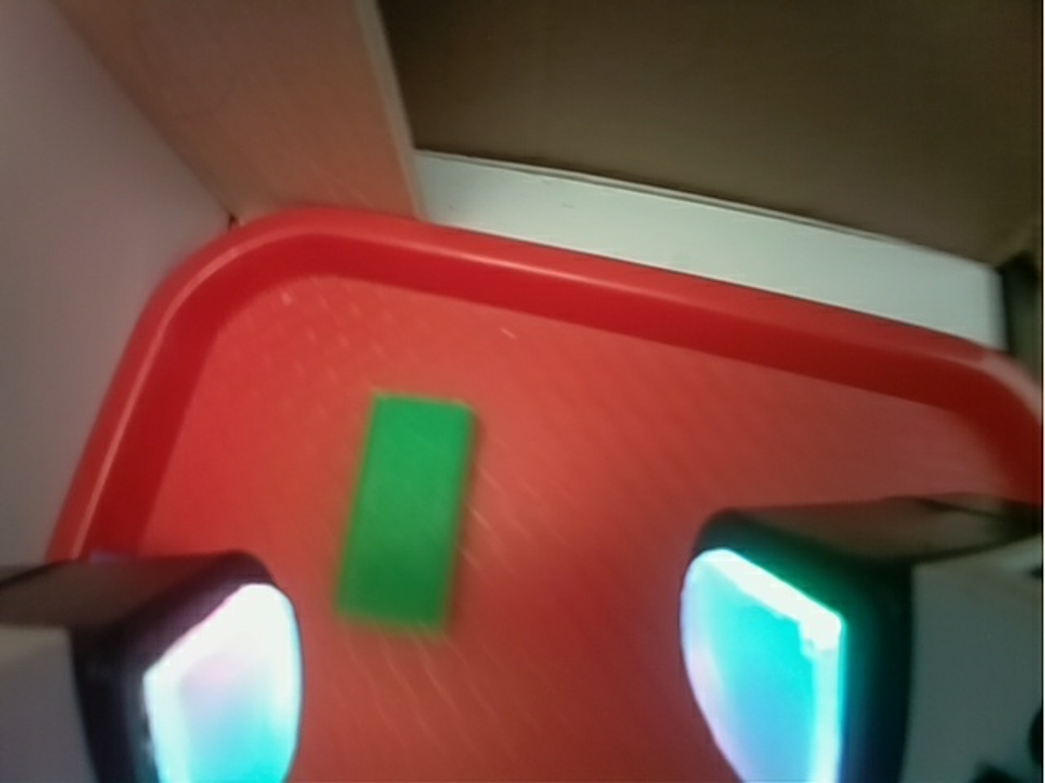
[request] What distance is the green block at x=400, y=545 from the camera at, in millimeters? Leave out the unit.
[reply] 142
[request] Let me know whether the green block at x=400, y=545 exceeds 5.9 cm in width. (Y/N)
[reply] N
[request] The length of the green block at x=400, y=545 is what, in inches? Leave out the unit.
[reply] 2.4
